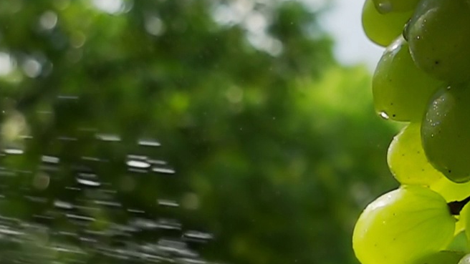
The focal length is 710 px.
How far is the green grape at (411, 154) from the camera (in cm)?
26.6
